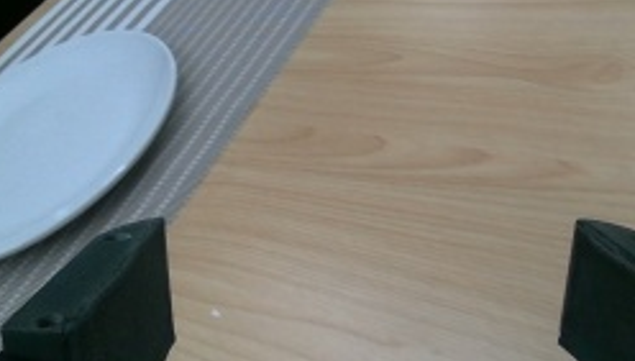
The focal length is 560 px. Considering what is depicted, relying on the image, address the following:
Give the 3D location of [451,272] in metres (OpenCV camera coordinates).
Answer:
(0.052, 0.035, 0.211)

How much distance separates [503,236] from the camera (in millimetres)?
214

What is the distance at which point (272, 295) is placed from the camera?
0.757 ft

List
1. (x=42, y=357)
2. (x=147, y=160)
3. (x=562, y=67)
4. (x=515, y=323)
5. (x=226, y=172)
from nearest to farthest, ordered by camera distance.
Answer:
(x=42, y=357) → (x=515, y=323) → (x=562, y=67) → (x=226, y=172) → (x=147, y=160)

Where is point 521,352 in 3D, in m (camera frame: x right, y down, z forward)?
(0.068, 0.058, 0.183)

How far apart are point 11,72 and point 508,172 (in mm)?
370

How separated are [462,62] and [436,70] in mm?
13

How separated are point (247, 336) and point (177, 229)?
7.9 cm

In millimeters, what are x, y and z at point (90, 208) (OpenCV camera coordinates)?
(-126, 16, 310)

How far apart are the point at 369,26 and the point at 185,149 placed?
131mm

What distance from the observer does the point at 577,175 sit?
22.2 centimetres

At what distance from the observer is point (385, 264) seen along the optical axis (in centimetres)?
22.3

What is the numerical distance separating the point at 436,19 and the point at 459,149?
0.343 ft

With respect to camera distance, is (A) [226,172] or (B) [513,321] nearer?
(B) [513,321]

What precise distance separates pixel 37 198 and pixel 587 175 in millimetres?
293

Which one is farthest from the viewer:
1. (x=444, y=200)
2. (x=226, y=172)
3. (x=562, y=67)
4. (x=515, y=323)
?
(x=226, y=172)

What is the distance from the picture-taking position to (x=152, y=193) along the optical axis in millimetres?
301

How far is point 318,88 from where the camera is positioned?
0.314 metres

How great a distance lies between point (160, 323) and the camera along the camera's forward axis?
0.296 ft

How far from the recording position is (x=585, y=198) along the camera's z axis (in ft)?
0.701

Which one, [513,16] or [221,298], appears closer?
[221,298]

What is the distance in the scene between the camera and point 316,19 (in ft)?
1.192

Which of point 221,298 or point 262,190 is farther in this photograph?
point 262,190
